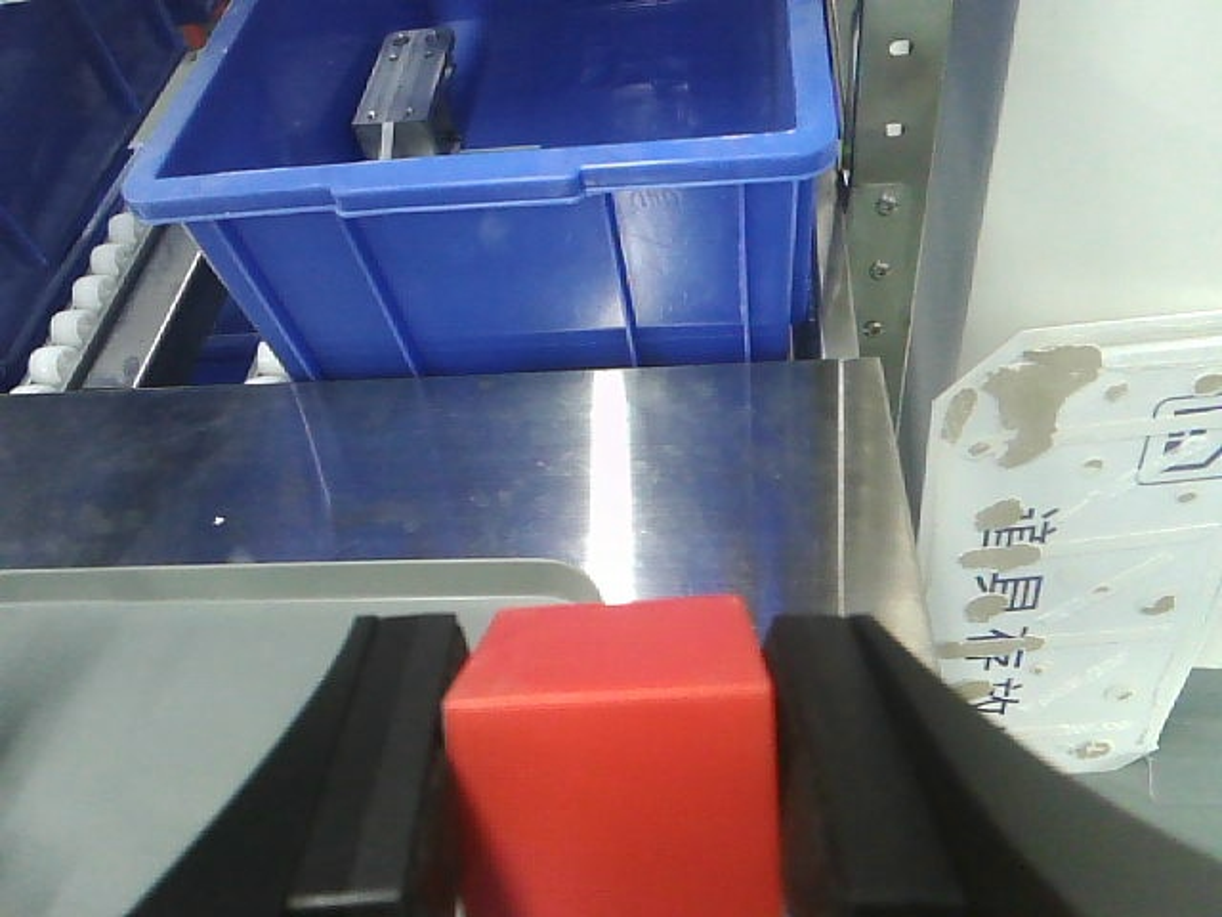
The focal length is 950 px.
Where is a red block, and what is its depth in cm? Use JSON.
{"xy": [613, 730], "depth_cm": 9.5}
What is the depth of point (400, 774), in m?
0.088
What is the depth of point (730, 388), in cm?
52.7
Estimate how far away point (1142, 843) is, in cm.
7.1
